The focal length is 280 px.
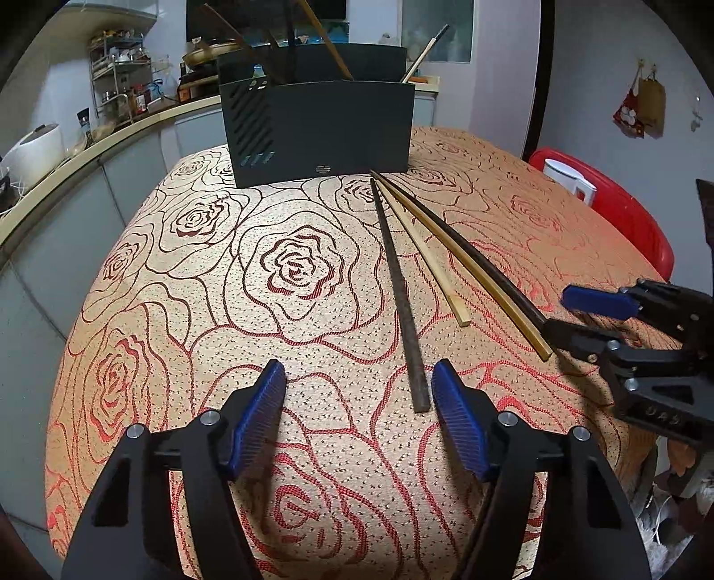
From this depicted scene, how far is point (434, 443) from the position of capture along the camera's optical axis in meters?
0.102

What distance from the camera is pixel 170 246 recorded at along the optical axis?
7.98 inches

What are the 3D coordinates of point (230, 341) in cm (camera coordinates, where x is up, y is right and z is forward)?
(-2.5, -6.9, 13.8)

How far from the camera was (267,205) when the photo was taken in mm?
246

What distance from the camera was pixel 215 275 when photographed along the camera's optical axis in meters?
0.176

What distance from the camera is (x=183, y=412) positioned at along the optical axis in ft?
0.350

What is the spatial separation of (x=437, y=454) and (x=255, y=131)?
31.1 cm

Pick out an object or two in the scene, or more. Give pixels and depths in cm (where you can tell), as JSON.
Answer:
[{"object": "red stool", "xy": [625, 214]}, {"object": "dark utensil holder", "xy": [321, 129], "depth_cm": 25.4}, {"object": "black chopstick", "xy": [487, 262], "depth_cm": 18.3}, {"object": "dark chopstick", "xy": [397, 285], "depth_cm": 16.8}, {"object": "kitchen counter", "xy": [92, 155]}, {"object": "white kettle", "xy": [571, 180], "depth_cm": 53.4}]

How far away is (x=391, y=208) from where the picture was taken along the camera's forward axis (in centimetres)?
24.0

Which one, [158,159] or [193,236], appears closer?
[193,236]

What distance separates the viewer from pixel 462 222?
22.9 centimetres

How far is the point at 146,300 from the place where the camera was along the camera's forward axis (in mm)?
157

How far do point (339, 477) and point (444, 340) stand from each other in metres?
0.087

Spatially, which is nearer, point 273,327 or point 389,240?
point 273,327

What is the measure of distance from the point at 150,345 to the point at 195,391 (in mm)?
51

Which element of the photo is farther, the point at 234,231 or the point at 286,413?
the point at 234,231

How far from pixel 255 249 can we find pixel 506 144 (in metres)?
1.128

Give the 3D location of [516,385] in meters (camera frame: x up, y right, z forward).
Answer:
(-0.046, 0.083, 0.120)
